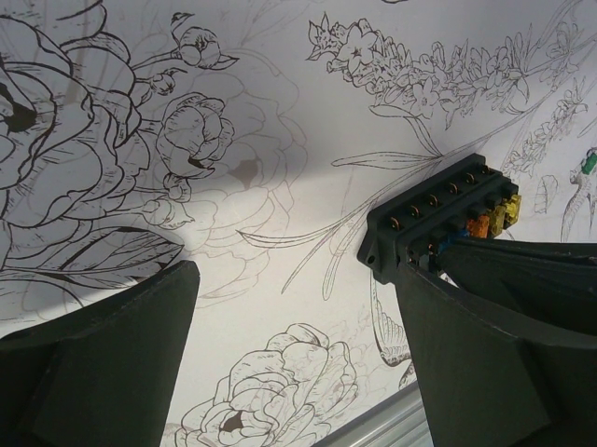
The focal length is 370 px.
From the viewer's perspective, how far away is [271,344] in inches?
8.14

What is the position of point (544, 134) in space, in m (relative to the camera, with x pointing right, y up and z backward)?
(0.187, 0.069, -0.276)

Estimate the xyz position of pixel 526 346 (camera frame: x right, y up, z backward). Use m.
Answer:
(0.040, -0.022, -0.064)

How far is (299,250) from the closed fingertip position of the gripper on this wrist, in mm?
41

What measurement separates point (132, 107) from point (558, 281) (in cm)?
17.1

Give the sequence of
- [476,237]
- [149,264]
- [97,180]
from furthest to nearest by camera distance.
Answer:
[476,237]
[149,264]
[97,180]

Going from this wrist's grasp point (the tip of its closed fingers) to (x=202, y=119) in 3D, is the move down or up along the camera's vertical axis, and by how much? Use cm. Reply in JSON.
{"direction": "up", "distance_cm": 5.8}

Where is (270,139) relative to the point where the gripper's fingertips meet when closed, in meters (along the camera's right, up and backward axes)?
(-0.006, 0.054, -0.006)

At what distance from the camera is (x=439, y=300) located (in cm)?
10.2

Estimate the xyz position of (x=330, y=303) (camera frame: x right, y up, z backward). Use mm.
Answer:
(19, -47, -220)

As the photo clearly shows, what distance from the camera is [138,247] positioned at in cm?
14.3

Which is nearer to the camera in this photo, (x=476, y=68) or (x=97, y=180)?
(x=97, y=180)

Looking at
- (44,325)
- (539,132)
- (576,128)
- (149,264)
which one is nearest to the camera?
(44,325)

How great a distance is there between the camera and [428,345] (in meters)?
0.112

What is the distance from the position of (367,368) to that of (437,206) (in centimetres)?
14.0

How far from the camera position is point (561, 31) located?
0.235 meters

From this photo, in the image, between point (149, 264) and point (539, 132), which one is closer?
point (149, 264)

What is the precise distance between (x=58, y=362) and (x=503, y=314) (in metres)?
0.097

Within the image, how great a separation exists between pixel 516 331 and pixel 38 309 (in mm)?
152

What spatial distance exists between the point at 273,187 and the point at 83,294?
8.8 cm

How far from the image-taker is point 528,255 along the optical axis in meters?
0.164

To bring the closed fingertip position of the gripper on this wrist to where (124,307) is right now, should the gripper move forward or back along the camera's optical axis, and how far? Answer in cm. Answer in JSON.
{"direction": "back", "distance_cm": 5.5}

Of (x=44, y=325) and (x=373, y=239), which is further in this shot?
(x=373, y=239)

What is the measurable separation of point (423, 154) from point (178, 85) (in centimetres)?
14.1

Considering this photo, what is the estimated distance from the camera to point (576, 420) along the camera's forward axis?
0.056 metres

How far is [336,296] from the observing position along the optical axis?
0.723 feet

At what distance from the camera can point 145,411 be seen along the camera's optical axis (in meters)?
0.102
